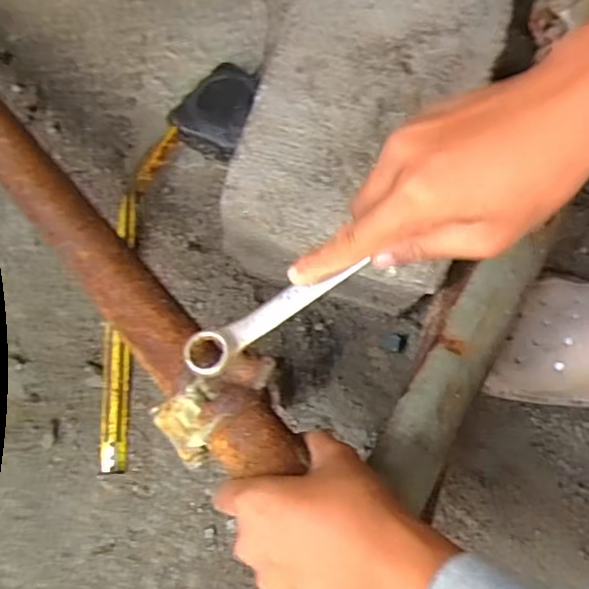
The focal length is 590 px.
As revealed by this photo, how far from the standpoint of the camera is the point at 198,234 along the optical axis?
0.575m

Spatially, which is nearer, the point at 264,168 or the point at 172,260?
the point at 264,168

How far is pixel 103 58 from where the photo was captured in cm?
63.2

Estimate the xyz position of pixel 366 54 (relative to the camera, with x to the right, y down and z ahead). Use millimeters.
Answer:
(60, -199, 488)

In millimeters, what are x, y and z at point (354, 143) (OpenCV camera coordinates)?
(48, -120, 466)

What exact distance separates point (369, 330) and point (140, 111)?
0.330 meters

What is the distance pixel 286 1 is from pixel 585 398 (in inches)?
20.15

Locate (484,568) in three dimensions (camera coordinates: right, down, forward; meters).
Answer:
(0.079, 0.114, 0.246)

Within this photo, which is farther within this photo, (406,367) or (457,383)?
(406,367)

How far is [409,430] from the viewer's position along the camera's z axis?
40.2 centimetres

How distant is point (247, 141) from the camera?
0.467 metres

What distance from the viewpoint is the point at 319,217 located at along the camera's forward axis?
44.7 cm

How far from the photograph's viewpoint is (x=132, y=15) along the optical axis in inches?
25.53

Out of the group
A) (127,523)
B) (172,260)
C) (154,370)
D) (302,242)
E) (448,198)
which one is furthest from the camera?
(172,260)

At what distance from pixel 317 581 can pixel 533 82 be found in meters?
0.262

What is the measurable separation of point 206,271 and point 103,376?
0.135 meters

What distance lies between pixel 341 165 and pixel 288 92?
3.07 inches

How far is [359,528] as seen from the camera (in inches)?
11.19

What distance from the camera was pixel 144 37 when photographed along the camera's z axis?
0.641 meters

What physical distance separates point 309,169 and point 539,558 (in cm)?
37.2

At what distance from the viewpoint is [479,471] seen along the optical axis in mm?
509

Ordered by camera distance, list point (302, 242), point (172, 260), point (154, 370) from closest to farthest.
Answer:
point (154, 370), point (302, 242), point (172, 260)

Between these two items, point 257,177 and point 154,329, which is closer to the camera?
point 154,329
